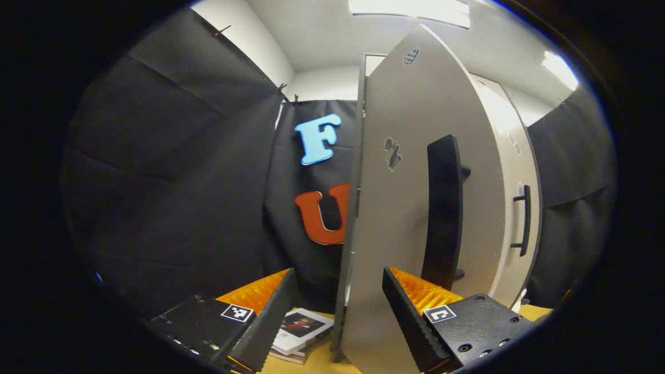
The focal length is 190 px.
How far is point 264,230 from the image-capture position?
78.2cm

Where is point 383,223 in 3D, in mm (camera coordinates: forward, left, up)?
(219, -63, -51)

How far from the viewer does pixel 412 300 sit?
7.7 cm

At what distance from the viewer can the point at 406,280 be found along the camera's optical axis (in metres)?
0.107

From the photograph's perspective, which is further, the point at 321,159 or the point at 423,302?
the point at 321,159

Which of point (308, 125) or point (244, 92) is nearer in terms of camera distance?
point (244, 92)

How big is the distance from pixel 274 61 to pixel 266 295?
1.636 meters

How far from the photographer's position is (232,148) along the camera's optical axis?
2.004 feet

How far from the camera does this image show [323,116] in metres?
0.899

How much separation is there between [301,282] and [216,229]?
0.484 meters

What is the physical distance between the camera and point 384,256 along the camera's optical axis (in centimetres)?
20.0

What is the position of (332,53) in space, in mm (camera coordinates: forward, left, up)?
(1192, 33, 1331)

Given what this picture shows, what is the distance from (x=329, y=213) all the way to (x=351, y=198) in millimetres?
499

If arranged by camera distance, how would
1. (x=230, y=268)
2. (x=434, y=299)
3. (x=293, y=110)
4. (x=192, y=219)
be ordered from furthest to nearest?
(x=293, y=110)
(x=230, y=268)
(x=192, y=219)
(x=434, y=299)

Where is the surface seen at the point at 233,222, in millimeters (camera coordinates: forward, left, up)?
(607, 375, -149)

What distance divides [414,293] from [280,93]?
1.091m

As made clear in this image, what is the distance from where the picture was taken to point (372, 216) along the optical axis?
245 millimetres

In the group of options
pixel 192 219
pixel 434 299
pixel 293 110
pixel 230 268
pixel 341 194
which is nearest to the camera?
pixel 434 299

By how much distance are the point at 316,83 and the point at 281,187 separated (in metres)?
1.132

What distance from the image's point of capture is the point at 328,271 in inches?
29.50

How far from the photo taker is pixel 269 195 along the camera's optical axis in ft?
2.656

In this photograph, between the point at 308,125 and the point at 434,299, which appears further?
the point at 308,125

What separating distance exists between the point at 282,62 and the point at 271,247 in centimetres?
159.9
